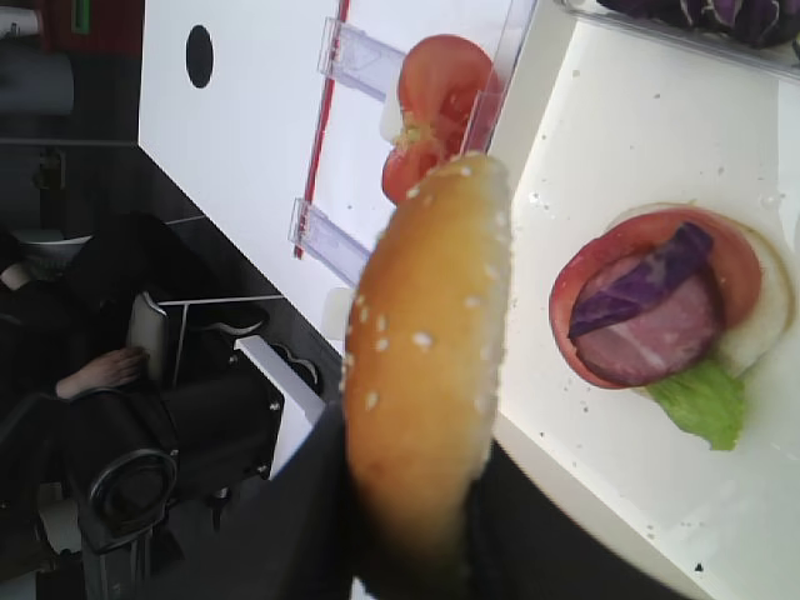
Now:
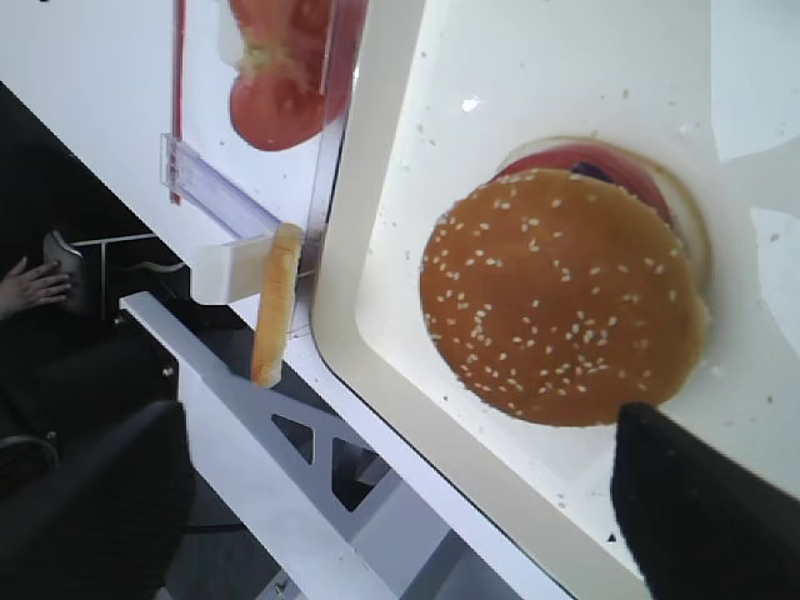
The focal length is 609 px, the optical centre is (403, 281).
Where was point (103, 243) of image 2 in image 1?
[185, 304]
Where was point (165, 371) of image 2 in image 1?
[272, 406]
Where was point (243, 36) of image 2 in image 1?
[403, 118]
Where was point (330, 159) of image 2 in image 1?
hidden
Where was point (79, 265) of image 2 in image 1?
[162, 324]
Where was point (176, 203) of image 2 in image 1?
[299, 256]
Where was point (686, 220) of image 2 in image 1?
[774, 272]
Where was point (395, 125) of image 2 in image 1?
[513, 193]
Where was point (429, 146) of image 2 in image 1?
[543, 211]
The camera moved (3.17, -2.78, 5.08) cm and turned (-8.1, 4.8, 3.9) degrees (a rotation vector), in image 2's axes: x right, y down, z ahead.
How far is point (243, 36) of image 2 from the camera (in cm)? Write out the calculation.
In image 1: (403, 118)
Lens distortion: small
With the camera's turn undone = (403, 118) rotated by (8.1, -4.8, -3.9) degrees = (336, 23)
Disparity in x = 336 - 243 = 93 px
Pixels from centre = 336 - 403 = -67 px
Depth = (focal length * move right - pixels from centre * move ahead) / disparity = (609 * 3.17 - (-67) * 5.08) / 93 = (1930.53 - (-340.36)) / 93 = 2270.89 / 93 = 24.4 cm
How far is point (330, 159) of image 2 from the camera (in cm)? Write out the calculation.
In image 1: hidden, so can't triangulate
Depth ≈ 28.2 cm
